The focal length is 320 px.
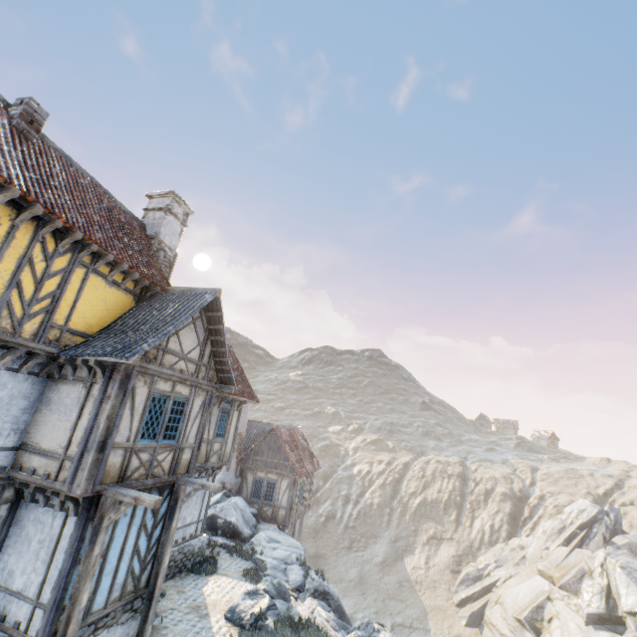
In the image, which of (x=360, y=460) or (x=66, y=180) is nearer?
(x=66, y=180)

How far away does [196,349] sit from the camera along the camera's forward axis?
422 inches

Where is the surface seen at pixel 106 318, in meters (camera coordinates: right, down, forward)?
(-6.30, 0.01, 9.44)

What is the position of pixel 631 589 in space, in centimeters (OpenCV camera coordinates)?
(2108, 1827, 2145)

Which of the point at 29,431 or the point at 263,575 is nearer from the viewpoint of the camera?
the point at 29,431

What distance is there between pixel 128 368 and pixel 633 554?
124ft

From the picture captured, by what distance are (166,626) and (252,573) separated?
4.20 metres

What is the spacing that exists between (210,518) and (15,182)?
57.0 ft

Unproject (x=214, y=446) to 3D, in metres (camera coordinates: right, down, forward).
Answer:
(-4.51, 5.55, 13.82)

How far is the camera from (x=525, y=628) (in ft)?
81.2

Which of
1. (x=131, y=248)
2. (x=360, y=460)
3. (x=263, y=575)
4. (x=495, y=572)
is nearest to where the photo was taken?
(x=131, y=248)

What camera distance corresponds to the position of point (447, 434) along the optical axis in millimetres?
79500

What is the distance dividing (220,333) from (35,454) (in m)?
5.59

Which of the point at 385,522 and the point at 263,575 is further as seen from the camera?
the point at 385,522

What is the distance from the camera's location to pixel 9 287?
22.9ft

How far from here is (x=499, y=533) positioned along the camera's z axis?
3841cm

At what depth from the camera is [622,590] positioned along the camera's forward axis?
21750mm

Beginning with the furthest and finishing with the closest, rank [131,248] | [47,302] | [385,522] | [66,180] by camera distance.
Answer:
[385,522] > [131,248] > [66,180] > [47,302]

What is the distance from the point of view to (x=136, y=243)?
11.4 meters

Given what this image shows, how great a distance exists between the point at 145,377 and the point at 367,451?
61.4 m

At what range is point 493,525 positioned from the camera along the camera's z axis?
39.8 meters

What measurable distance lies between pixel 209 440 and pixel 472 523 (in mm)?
42712

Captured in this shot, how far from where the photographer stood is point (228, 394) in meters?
14.0
